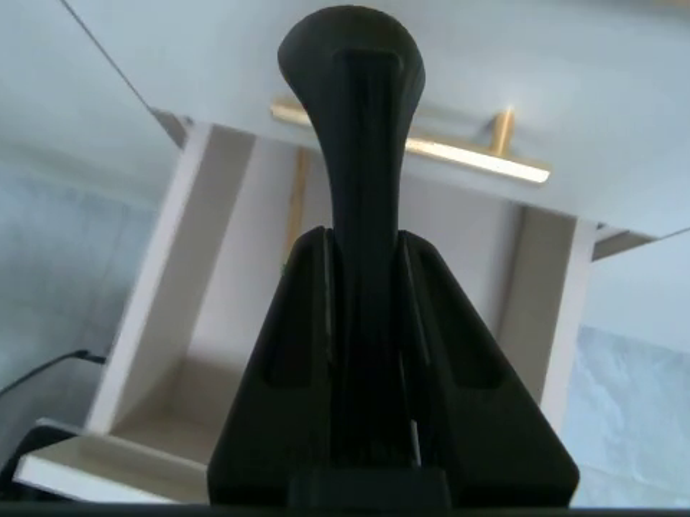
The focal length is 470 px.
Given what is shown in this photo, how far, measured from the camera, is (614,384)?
36.33 inches

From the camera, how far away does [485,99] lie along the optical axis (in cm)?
25.5

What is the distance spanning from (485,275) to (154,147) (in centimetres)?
38.7

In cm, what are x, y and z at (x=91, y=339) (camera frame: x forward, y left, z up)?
(94.0, 51.9, -16.6)

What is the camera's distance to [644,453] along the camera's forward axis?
91.1 centimetres

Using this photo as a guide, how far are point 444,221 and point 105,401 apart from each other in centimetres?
38.0

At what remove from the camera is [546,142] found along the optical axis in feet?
0.930

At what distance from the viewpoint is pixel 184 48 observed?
10.95 inches

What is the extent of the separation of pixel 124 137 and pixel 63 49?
0.179 meters

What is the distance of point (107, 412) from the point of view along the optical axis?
0.376 m

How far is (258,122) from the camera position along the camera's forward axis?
0.363m

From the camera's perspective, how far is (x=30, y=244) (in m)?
0.968

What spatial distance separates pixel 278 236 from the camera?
52.9cm

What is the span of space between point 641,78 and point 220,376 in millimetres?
455

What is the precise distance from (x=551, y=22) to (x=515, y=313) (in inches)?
13.55

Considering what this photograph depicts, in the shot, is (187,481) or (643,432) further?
(643,432)

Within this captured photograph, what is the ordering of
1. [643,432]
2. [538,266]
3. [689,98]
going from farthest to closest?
[643,432]
[538,266]
[689,98]

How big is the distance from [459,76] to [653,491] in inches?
39.38

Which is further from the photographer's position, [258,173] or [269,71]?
[258,173]

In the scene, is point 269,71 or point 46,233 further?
point 46,233

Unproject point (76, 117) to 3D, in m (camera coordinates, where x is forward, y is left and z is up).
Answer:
(0.464, 0.272, 0.144)

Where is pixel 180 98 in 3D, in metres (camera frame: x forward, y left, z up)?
(0.353, 0.126, 0.122)

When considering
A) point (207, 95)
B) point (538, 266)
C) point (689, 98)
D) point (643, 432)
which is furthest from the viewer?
point (643, 432)
